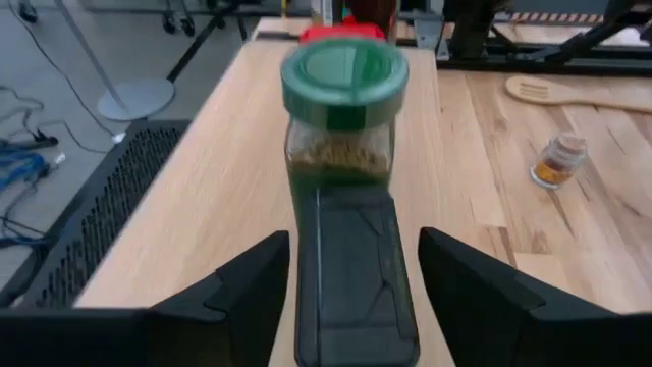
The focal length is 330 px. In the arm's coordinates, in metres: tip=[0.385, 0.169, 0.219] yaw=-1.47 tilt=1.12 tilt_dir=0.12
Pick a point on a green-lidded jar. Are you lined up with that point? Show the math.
Green-lidded jar: pixel (343, 113)
Where the gripper would land if lowered straight down: (359, 244)
Error right in the image ≈ -0.003 m
Error up in the image ≈ 0.027 m
Image right, in the arm's axes = (cos(yaw), sin(yaw)) = (cos(-1.47), sin(-1.47)) = (0.101, -0.995)
Image up, in the arm's axes = (-sin(yaw), cos(yaw)) = (0.995, 0.101)
Move = error right · image right + error up · image up = -0.003 · (0.101, -0.995) + 0.027 · (0.995, 0.101) = (0.027, 0.006) m
Goal = tip + move = (0.385, 0.169) + (0.027, 0.006) = (0.412, 0.175) m
Length of the move = √(0.027² + 0.006²) = 0.028 m
Lined up (within 0.02 m)? 0.028 ≥ 0.02, so no
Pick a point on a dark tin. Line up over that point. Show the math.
Dark tin: pixel (351, 275)
Where the gripper would land if lowered straight down: (359, 244)
Error right in the image ≈ -0.003 m
Error up in the image ≈ -0.020 m
Image right, in the arm's axes = (cos(yaw), sin(yaw)) = (cos(-1.47), sin(-1.47)) = (0.101, -0.995)
Image up, in the arm's axes = (-sin(yaw), cos(yaw)) = (0.995, 0.101)
Move = error right · image right + error up · image up = -0.003 · (0.101, -0.995) + (-0.020) · (0.995, 0.101) = (-0.020, 0.001) m
Goal = tip + move = (0.385, 0.169) + (-0.020, 0.001) = (0.365, 0.170) m
Length of the move = √((-0.020)² + 0.001²) = 0.02002 m
Lined up already (within 0.02 m)? 0.02002 ≥ 0.02, so no
